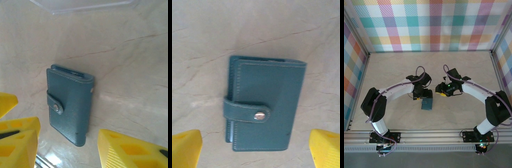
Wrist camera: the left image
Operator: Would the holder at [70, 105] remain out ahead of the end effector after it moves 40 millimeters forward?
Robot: yes
